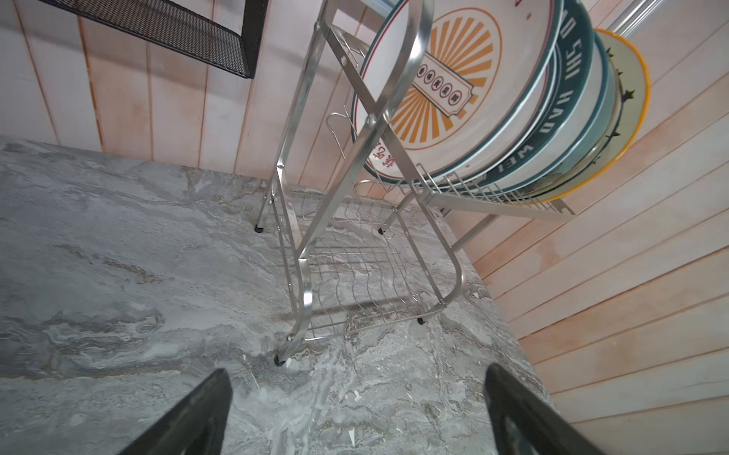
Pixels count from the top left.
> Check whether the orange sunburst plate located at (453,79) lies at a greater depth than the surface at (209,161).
No
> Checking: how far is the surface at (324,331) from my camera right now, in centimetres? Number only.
42.6
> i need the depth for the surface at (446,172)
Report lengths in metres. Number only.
0.220
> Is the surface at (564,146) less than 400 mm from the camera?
Yes
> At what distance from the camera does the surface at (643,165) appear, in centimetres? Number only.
55.1
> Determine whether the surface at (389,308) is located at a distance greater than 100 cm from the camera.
No
